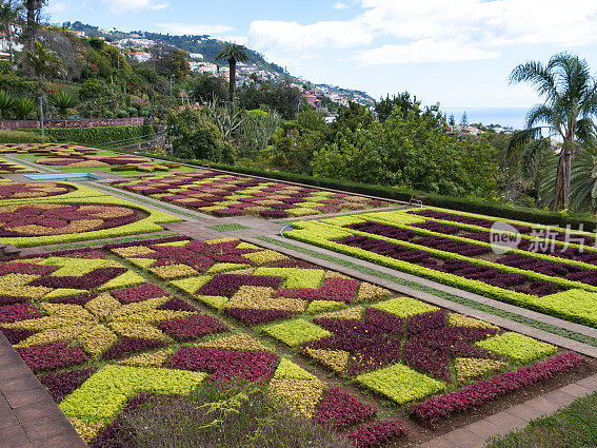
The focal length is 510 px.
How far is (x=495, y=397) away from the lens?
5653 mm

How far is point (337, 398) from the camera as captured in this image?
214 inches

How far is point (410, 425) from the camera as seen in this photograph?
5.19 meters

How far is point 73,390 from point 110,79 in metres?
66.3

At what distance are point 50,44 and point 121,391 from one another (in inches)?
2719

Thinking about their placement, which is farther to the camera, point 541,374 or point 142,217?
point 142,217

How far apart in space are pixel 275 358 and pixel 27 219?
34.7 ft

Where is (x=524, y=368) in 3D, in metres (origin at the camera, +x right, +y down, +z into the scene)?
(2.80, 1.79, 6.28)

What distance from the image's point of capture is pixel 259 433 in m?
2.96

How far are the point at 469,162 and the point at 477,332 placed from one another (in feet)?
53.6

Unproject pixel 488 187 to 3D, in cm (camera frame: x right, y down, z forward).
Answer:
(824, -159, 2226)

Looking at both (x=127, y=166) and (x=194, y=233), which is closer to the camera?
(x=194, y=233)

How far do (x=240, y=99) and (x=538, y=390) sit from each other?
62.1 metres

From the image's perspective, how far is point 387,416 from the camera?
5.32 metres

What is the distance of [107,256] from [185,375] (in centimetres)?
595

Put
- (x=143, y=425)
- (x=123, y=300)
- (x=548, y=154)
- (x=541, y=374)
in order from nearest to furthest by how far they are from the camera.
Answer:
1. (x=143, y=425)
2. (x=541, y=374)
3. (x=123, y=300)
4. (x=548, y=154)

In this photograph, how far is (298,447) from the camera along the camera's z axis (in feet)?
9.48

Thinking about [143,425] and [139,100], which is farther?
[139,100]

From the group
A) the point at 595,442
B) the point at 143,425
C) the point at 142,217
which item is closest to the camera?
the point at 143,425

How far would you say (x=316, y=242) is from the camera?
1233cm

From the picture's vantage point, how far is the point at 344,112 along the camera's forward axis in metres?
32.7

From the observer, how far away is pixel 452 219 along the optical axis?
15.5 metres

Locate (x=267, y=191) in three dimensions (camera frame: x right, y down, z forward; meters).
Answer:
(-1.21, -1.29, 20.43)
